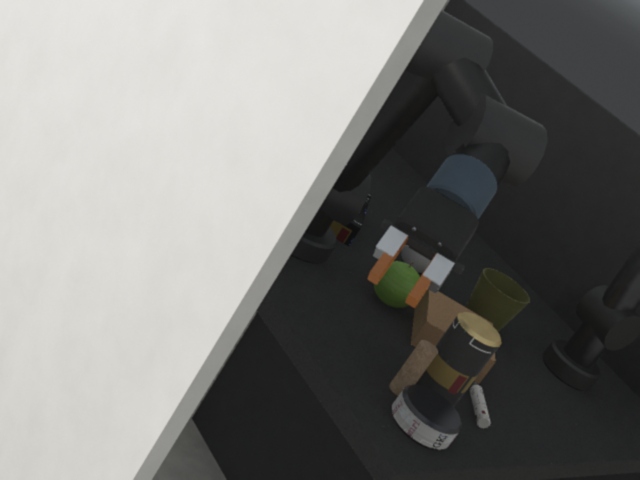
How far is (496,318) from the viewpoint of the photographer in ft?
5.05

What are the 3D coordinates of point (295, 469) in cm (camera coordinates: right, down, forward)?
(-5.8, 53.9, 228.9)

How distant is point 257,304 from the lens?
30.27 inches

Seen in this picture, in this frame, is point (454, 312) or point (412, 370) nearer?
point (412, 370)

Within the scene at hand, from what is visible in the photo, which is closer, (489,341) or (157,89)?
(157,89)

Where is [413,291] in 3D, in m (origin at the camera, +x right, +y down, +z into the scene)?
(0.104, 0.057, 1.081)

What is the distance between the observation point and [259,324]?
244.9 cm

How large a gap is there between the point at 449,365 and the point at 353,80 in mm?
624

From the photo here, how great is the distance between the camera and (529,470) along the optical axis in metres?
1.28

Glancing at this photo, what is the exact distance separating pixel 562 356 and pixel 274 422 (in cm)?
97.2

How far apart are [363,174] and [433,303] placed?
0.22 metres

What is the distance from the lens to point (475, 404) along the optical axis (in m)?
1.32

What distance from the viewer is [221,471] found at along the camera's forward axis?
2.48 metres

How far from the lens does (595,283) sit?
1.79 meters

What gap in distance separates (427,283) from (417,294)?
0.063 feet

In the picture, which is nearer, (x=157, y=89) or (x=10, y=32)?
(x=157, y=89)

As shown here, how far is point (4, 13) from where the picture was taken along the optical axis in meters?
1.13

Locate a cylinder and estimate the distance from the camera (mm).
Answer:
(414, 366), 1231 mm

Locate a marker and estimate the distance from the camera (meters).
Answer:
(479, 406), 1.310 meters
